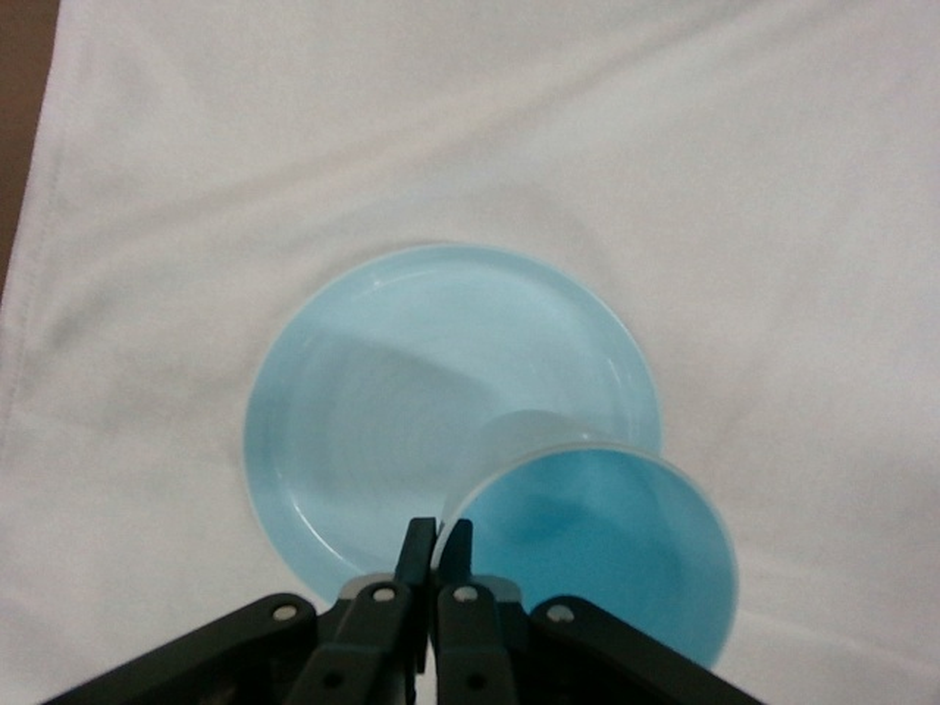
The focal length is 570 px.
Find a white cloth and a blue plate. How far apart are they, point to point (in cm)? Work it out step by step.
White cloth: pixel (726, 162), depth ~ 24.6 cm
Blue plate: pixel (438, 338), depth ~ 25.1 cm
Gap in the image plane ~ 14.7 cm
Depth gap = 25.1 - 24.6 = 0.5 cm
Straight-line distance = sqrt(gap in the image plane**2 + depth gap**2) = sqrt(14.7**2 + 0.5**2) = 14.7 cm
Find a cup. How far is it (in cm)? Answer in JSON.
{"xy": [582, 514], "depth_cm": 21.0}
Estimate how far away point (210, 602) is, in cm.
27.5
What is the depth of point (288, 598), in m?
0.114
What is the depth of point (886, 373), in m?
0.273
